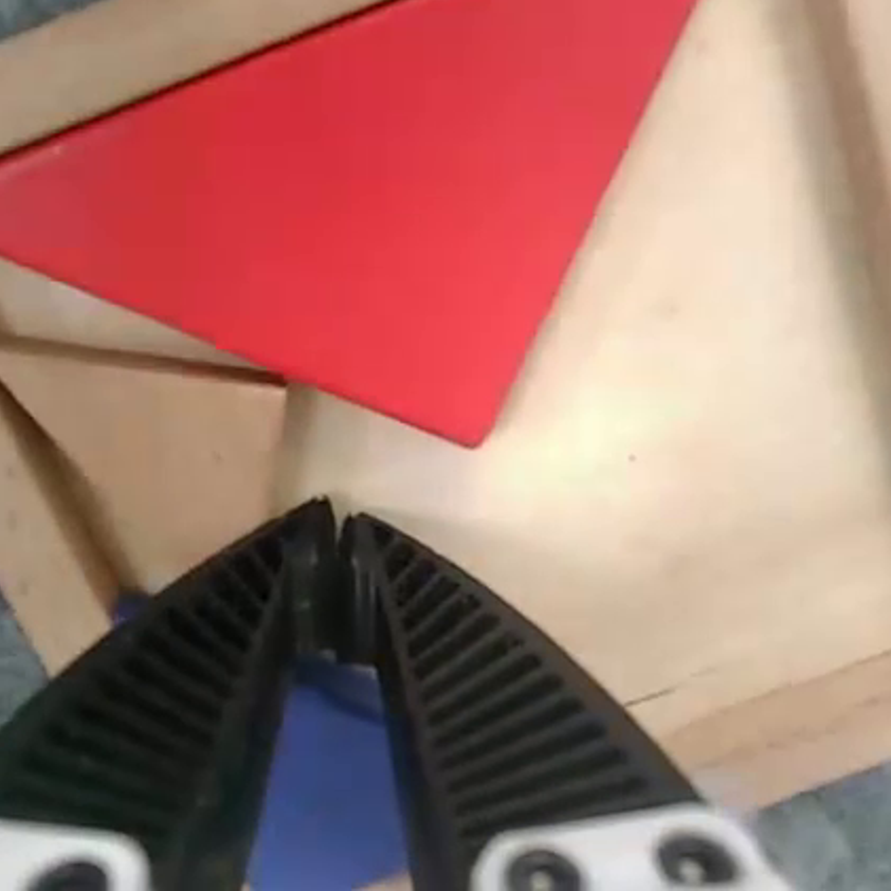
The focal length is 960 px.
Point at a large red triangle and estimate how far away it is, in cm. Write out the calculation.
Location: (343, 212)
Endpoints: (319, 27), (484, 435)
Span in pixels = √((484 - 319)² + (435 - 27)²) = 440 px
Real span ≈ 5.1 cm
Depth = focal length × real span / span in pixels = 960 × 5.1 / 440 = 11.1 cm
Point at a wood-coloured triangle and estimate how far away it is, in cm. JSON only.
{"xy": [166, 458], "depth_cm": 11.9}
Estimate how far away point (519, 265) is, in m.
0.11
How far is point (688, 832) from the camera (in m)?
0.08
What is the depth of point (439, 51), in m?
0.11
